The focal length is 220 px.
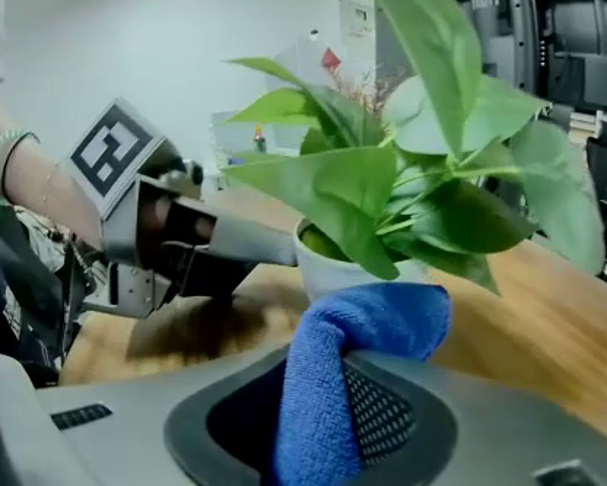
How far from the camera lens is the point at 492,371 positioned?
0.366ft

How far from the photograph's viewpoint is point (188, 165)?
185 millimetres

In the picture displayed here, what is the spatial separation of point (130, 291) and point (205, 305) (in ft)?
0.263

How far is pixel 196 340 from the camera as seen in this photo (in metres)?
0.176

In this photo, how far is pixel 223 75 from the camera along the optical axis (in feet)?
4.866

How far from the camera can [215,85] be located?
1502 mm

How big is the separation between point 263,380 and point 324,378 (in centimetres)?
2.2

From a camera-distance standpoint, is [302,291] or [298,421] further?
[302,291]

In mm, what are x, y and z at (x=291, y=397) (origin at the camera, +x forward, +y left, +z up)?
(71, 5, -56)

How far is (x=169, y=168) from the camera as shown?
165 mm

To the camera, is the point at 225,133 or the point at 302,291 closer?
the point at 302,291

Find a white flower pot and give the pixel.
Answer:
[314, 275]

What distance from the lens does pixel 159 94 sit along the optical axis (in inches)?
55.27

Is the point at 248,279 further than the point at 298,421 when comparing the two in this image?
Yes

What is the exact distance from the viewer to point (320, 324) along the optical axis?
0.312ft

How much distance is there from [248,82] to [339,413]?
2.085 meters

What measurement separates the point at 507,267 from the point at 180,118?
2.099 meters

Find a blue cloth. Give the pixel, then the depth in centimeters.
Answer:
[362,324], 9.9 centimeters

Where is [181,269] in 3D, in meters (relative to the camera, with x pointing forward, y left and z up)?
(0.185, 0.109, -0.023)
